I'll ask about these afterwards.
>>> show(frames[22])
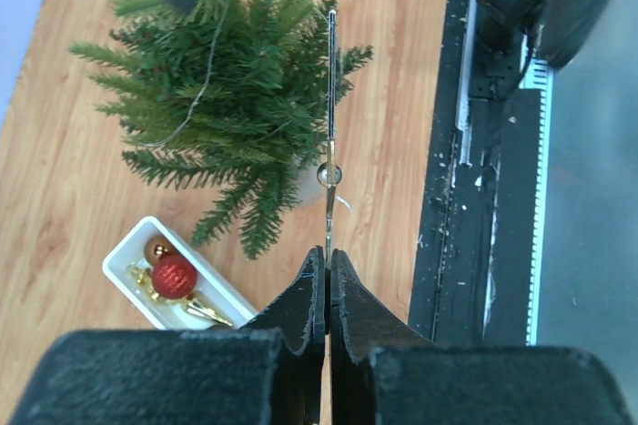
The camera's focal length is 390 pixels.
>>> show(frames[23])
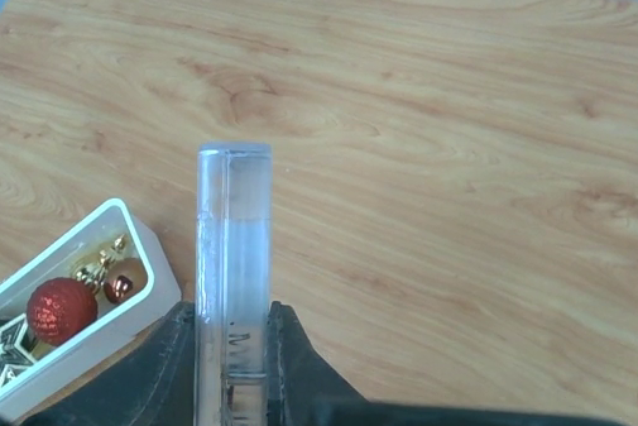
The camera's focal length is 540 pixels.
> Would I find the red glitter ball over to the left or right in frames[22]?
Left.
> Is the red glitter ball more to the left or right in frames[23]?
Left.
